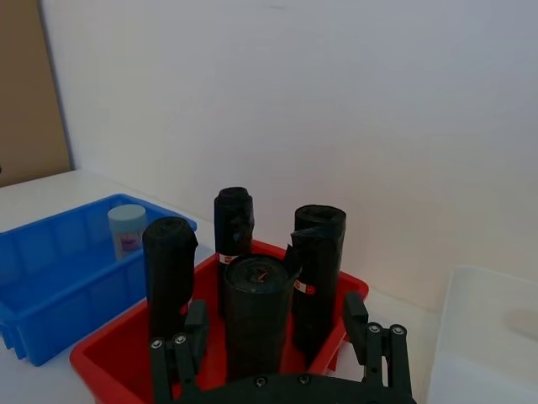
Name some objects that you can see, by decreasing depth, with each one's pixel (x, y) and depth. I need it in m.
1. blue plastic bin: [61, 279], 0.450 m
2. white plastic jar: [128, 223], 0.444 m
3. black plastic bag roll: [233, 216], 0.336 m
4. black plastic bag roll: [318, 236], 0.292 m
5. red plastic bin: [113, 362], 0.290 m
6. black plastic bag roll: [170, 244], 0.252 m
7. black plastic bag roll: [258, 289], 0.206 m

